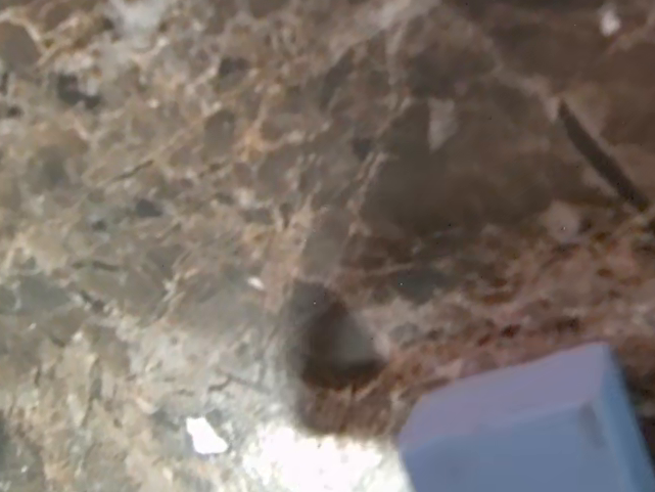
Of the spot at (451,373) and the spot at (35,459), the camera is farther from the spot at (35,459).
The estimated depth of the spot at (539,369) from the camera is 8.9 cm.
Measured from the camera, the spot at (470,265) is 9.5 cm away.
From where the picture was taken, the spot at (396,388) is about 10.5 cm away.
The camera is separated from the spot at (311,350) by 10.9 cm.
